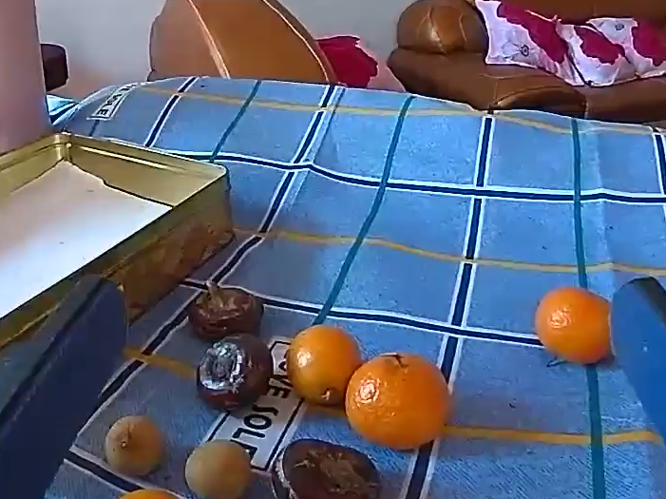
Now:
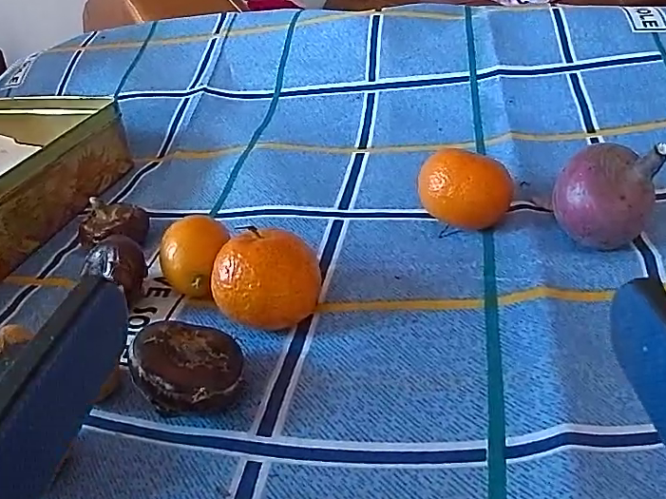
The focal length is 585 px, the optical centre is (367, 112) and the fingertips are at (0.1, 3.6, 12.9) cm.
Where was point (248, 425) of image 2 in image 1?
out of view
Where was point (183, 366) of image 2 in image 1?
[334, 491]
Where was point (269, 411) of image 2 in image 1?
out of view
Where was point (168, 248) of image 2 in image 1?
[299, 356]
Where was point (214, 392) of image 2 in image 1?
out of view
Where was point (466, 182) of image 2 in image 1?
[581, 320]
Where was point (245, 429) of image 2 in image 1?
out of view
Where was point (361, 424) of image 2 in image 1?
out of view
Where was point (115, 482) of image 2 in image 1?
out of view
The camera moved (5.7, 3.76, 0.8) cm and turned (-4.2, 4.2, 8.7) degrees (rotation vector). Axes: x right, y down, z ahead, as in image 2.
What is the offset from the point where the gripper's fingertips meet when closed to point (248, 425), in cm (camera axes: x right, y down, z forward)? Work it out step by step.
Match in image 1: out of view, so can't triangulate
Depth by eye ~ 18.1 cm
Right of the camera ~ -4.2 cm
Down from the camera ~ 11.0 cm
From the fingertips = (right, down, depth) - fingertips = (-4.2, 11.0, 18.1) - (0.1, 3.6, 12.9) = (-4.3, 7.4, 5.2) cm
Would the fingertips close on that exact spot? no
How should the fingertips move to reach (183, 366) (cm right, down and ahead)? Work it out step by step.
Match in image 1: (334, 491)
Lens distortion: too large to triangulate
Depth by eye ~ 17.8 cm
Right of the camera ~ -6.2 cm
Down from the camera ~ 8.6 cm
From the fingertips = (right, down, depth) - fingertips = (-6.2, 8.6, 17.8) - (0.1, 3.6, 12.9) = (-6.3, 5.0, 4.9) cm
Would the fingertips close on that exact spot? no
